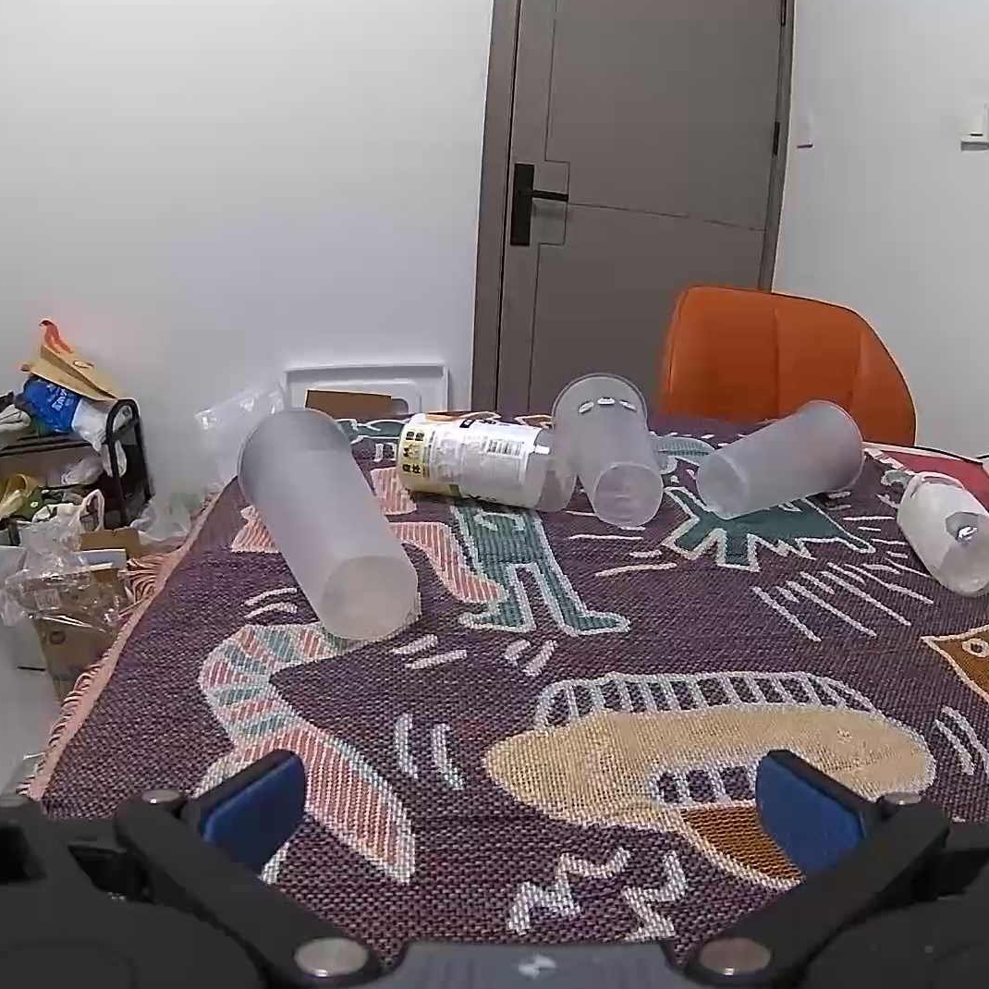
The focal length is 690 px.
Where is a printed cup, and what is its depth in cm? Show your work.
Position in the image: (482, 461)
Endpoints: (397, 444), (570, 470)
Size in pixels = √((570 − 397)² + (470 − 444)²) = 175 px
Real size ≈ 12.9 cm
Distance from the camera = focal length × real size ÷ size in pixels = 690 × 12.9 ÷ 175 = 50.9 cm
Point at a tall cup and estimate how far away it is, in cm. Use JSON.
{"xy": [324, 521], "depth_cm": 35.5}
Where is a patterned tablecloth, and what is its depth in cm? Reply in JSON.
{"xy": [634, 623], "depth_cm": 39.2}
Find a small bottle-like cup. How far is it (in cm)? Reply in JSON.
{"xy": [953, 535], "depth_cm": 43.1}
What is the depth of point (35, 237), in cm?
137.1
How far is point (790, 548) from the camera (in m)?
0.485
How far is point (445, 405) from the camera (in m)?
1.827
